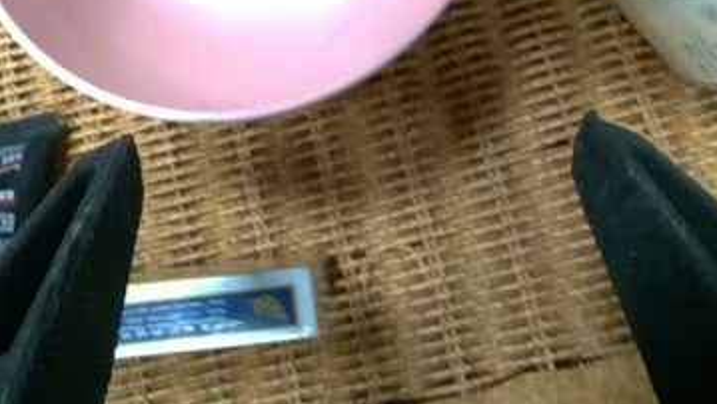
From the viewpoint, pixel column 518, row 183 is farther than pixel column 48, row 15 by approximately 6 centimeters.
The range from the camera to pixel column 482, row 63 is 24 centimeters.
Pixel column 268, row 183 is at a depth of 23 centimeters.
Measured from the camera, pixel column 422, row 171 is 23 centimeters away.
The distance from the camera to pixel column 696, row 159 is 23 centimeters.
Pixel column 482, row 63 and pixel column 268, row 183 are 9 centimeters apart.
